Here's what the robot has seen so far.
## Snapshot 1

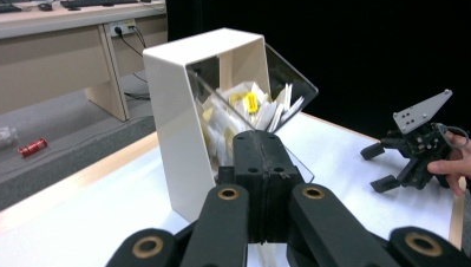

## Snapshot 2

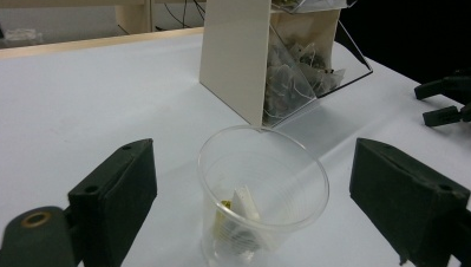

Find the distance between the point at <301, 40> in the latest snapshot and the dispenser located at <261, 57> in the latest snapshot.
The point at <301, 40> in the latest snapshot and the dispenser located at <261, 57> in the latest snapshot are 0.4 ft apart.
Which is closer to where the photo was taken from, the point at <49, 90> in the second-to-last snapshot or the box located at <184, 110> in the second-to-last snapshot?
Depth-wise, of the point at <49, 90> in the second-to-last snapshot and the box located at <184, 110> in the second-to-last snapshot, the nearer is the box located at <184, 110> in the second-to-last snapshot.
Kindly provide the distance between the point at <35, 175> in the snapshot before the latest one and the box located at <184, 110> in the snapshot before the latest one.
The straight-line distance between the point at <35, 175> in the snapshot before the latest one and the box located at <184, 110> in the snapshot before the latest one is 4.9 ft.
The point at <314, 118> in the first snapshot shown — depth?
The scene depth at the point at <314, 118> in the first snapshot shown is 2.2 ft.
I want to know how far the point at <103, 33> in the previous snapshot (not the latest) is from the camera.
Along the camera's viewing axis, the point at <103, 33> in the previous snapshot (not the latest) is 4.7 ft out.
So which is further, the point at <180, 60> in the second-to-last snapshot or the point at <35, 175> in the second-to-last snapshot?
Seen from the camera, of the point at <180, 60> in the second-to-last snapshot and the point at <35, 175> in the second-to-last snapshot the further one is the point at <35, 175> in the second-to-last snapshot.
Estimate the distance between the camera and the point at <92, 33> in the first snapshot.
The distance from the camera to the point at <92, 33> in the first snapshot is 4.6 ft.
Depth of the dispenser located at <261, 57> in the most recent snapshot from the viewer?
As far as I can tell, the dispenser located at <261, 57> in the most recent snapshot is 0.9 ft from the camera.
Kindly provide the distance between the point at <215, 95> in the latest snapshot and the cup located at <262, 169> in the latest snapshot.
The actual distance between the point at <215, 95> in the latest snapshot and the cup located at <262, 169> in the latest snapshot is close to 0.6 ft.
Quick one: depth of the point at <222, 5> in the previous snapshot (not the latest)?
The camera sees the point at <222, 5> in the previous snapshot (not the latest) at a depth of 4.3 ft.
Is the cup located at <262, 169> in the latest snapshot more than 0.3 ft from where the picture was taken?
Yes.
